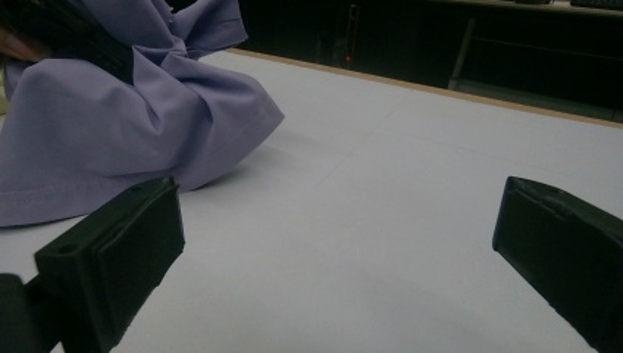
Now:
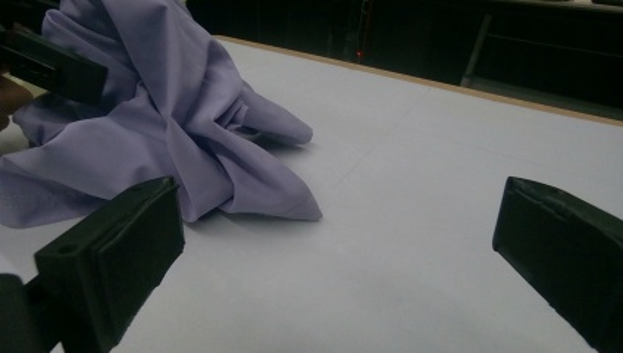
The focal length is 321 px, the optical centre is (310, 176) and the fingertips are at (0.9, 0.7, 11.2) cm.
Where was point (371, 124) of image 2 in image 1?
[352, 126]
